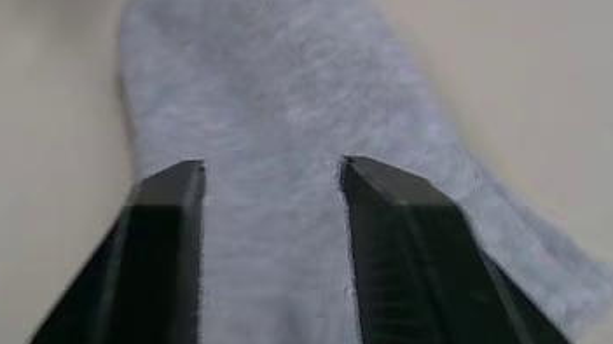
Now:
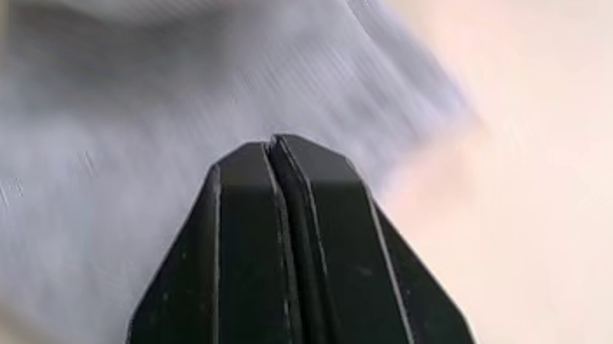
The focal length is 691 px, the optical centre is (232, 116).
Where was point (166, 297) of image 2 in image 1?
on the gripper
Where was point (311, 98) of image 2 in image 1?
hidden
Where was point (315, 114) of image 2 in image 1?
hidden
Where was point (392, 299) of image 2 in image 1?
on the gripper
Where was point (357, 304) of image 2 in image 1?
on the gripper
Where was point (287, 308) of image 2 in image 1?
on the gripper
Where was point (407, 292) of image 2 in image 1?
on the gripper
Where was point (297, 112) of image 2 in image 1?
hidden
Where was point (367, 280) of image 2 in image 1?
on the gripper
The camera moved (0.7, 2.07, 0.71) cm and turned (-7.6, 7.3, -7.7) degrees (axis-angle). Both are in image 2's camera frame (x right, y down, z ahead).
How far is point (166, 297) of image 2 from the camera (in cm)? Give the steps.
Same point in image 1: it moves with the camera, so can't triangulate
Depth by eye ≈ 6.4 cm
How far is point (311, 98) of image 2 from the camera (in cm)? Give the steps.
Same point in image 1: hidden, so can't triangulate
Depth by eye ≈ 12.8 cm
